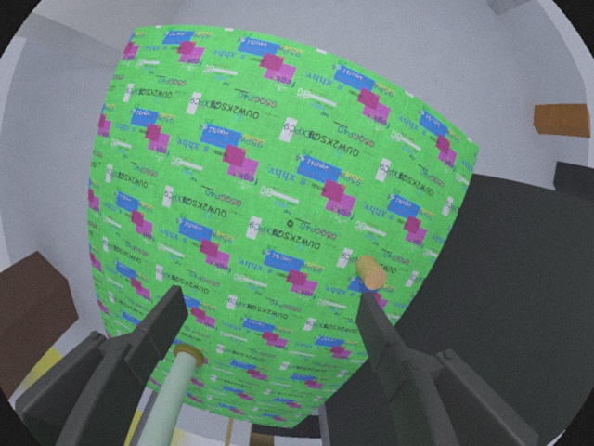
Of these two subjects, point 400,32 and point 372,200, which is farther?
point 400,32

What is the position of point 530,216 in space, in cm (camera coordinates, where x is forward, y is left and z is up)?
(27.5, -54.9, 1.4)

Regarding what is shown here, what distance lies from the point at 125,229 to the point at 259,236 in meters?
0.298

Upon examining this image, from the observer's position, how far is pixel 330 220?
0.351m

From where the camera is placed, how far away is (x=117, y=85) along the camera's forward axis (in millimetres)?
254

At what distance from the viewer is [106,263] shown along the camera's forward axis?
36.5 centimetres

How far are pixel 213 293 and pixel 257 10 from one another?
1.264 metres

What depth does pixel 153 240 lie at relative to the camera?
0.352 m

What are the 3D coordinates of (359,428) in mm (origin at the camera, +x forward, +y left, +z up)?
(504, -239, -783)

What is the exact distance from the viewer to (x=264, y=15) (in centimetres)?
68.9

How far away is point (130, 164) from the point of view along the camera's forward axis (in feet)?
1.007

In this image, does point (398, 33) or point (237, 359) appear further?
point (398, 33)

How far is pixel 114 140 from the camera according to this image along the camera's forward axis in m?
0.289

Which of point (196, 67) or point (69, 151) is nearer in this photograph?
point (196, 67)

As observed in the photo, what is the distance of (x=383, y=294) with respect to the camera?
1.316 ft

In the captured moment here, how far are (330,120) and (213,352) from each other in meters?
0.580

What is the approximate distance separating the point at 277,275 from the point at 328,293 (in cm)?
10.6
